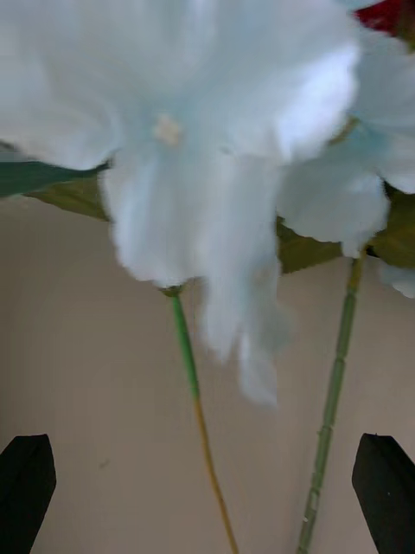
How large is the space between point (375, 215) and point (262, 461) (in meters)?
0.137

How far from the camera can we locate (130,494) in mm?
162

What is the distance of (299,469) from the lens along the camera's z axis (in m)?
0.175

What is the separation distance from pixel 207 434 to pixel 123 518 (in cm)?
5.6

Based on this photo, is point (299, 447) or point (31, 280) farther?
point (299, 447)

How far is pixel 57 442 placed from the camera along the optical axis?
0.511 ft

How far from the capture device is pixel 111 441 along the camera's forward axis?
160 millimetres

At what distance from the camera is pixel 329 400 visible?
0.177 m

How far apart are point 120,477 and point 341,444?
115 millimetres

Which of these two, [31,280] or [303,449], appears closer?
[31,280]

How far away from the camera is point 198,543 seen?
16.8 cm

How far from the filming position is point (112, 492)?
0.160 m

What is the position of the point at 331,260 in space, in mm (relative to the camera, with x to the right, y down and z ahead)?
(65, -9, 175)

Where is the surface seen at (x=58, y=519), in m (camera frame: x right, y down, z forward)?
(-0.069, 0.114, 0.157)

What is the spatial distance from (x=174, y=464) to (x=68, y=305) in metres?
0.092

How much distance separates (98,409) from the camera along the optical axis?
0.158m

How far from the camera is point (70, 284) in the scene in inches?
6.10

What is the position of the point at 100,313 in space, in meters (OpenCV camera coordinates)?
(-0.049, 0.017, 0.157)

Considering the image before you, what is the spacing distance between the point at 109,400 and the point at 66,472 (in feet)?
0.127

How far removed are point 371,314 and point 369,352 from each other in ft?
0.067
